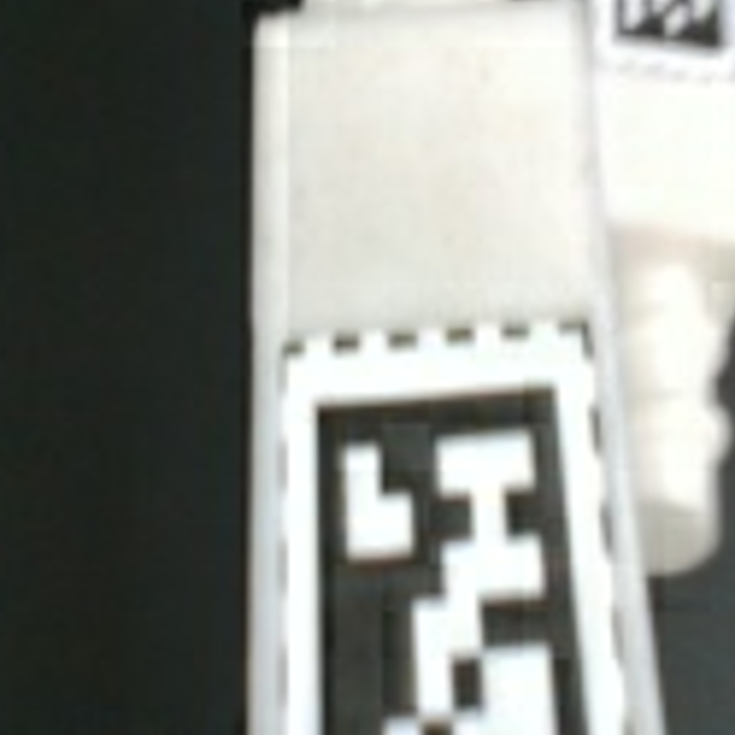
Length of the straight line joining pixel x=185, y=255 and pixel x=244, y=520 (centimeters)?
3.3
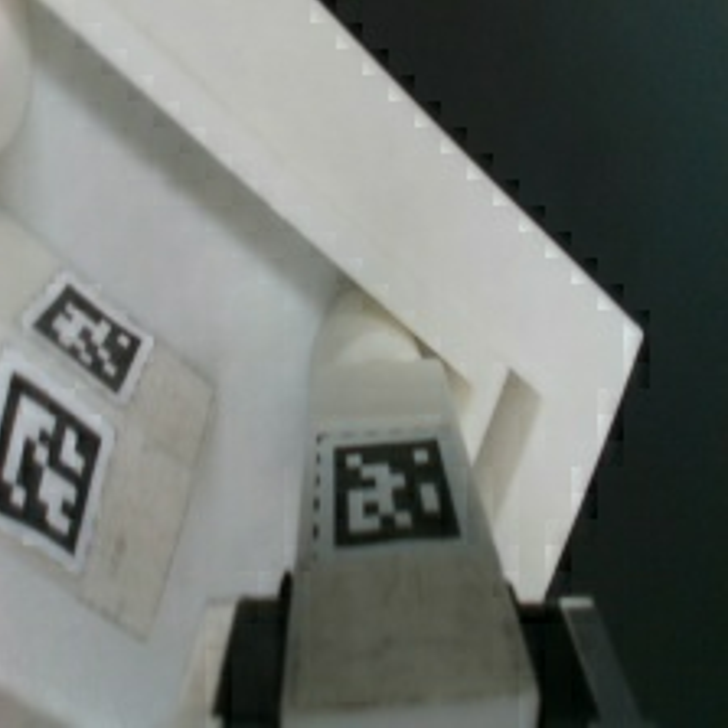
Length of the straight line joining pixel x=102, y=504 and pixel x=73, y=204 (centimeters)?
4.8
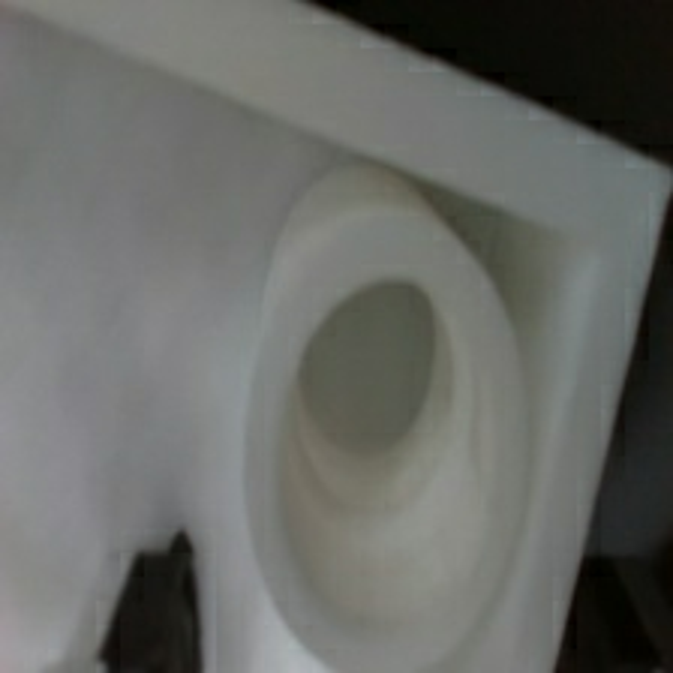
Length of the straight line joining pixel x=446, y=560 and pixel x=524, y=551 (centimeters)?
1.0
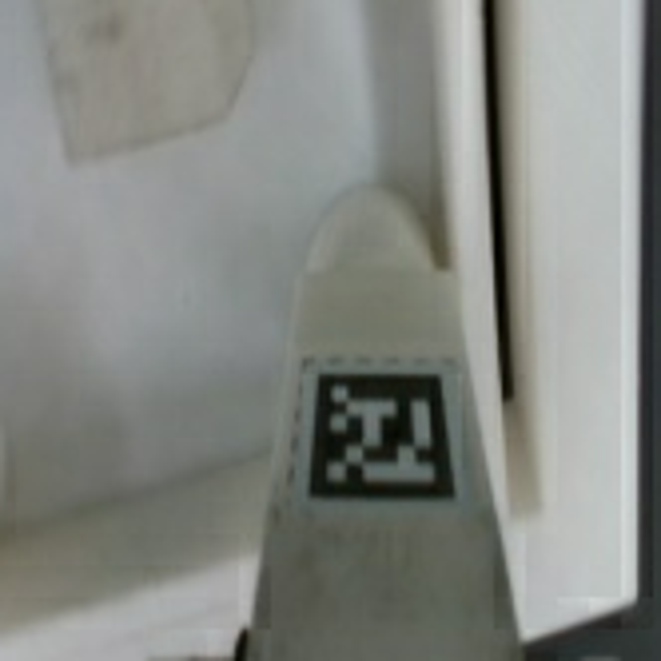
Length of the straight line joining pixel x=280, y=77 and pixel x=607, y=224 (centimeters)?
7.3
